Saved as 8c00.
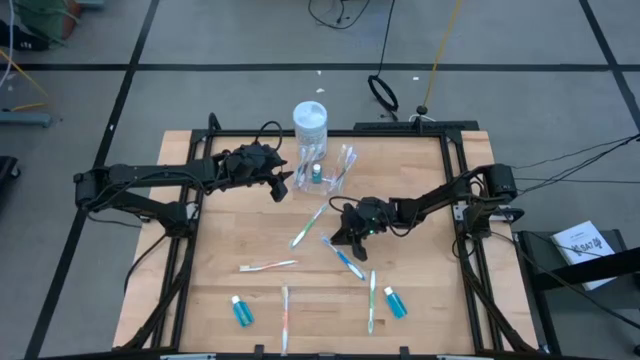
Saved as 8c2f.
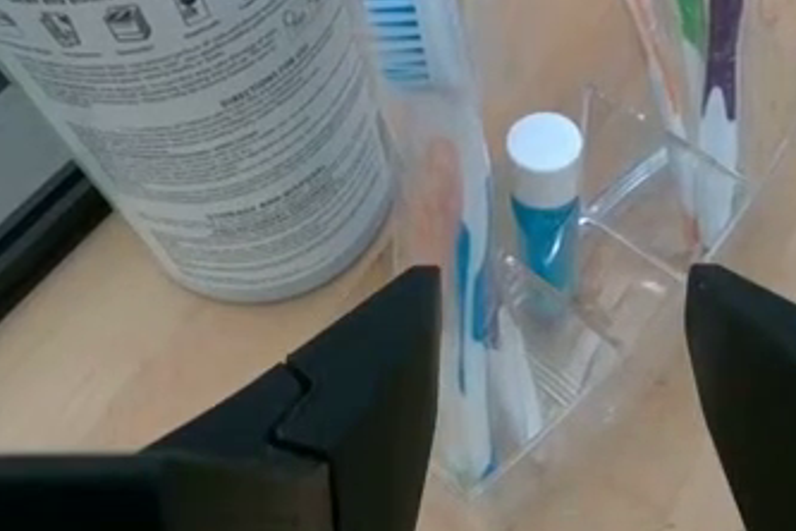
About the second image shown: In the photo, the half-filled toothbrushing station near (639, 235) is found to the right of the gripper.
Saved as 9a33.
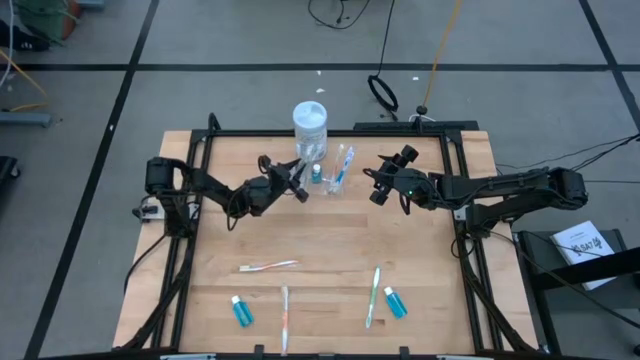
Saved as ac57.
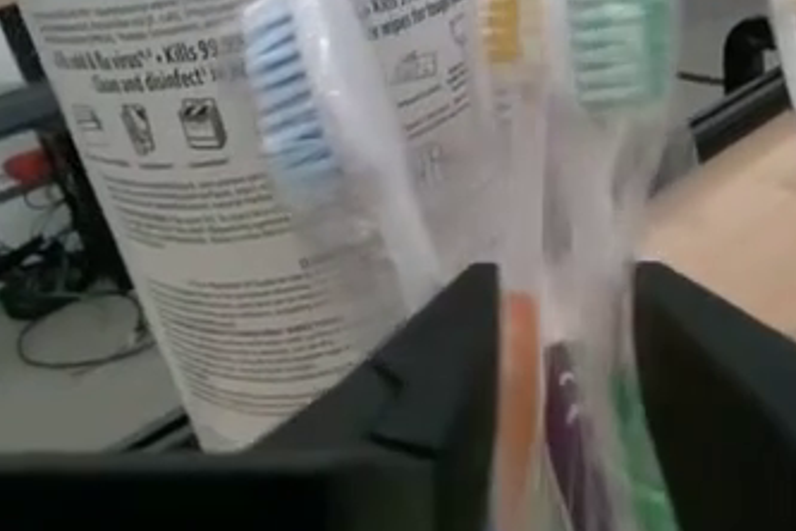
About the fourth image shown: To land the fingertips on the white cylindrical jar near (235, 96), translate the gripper 6 centimeters to the left, 1 centimeter up and 5 centimeters forward.
